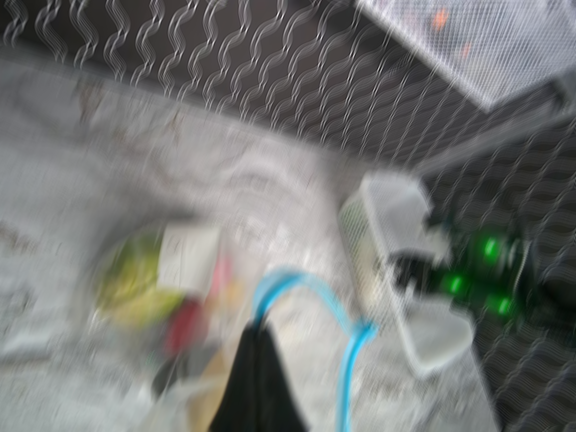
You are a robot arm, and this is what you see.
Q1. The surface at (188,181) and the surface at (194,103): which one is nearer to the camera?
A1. surface at (188,181)

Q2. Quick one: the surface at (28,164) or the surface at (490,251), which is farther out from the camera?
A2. surface at (490,251)

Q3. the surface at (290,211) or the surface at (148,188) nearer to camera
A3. surface at (148,188)

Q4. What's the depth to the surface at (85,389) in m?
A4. 0.252

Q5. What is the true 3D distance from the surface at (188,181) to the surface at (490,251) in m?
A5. 0.470

